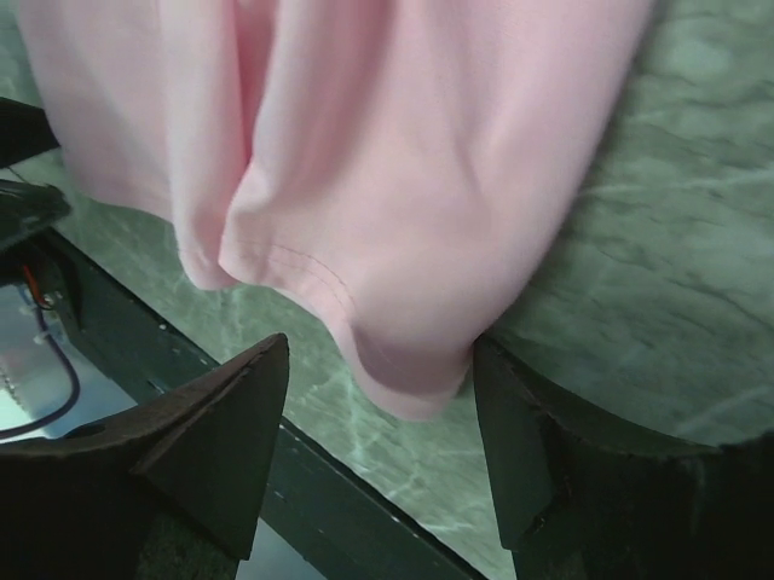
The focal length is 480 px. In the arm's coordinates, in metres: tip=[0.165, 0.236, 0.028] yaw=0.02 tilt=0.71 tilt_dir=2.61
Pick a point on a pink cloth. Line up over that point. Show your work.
Pink cloth: at (375, 160)
Where the gripper would land: (386, 340)
Offset right in the picture ≈ -0.009 m
Offset up in the picture ≈ 0.054 m
Picture right, in the arm's axes = (cos(yaw), sin(yaw)) = (cos(0.02), sin(0.02)) = (1.000, 0.020)
Picture up, in the arm's axes = (-sin(yaw), cos(yaw)) = (-0.020, 1.000)
Move = offset right × picture right + offset up × picture up = -0.009 × (1.000, 0.020) + 0.054 × (-0.020, 1.000) = (-0.010, 0.054) m
Goal = tip + move = (0.165, 0.236) + (-0.010, 0.054) = (0.155, 0.290) m
Distance to move = √((-0.010)² + 0.054²) = 0.055 m
Lined up before moving (within 0.02 m)? 0.055 ≥ 0.02, so no
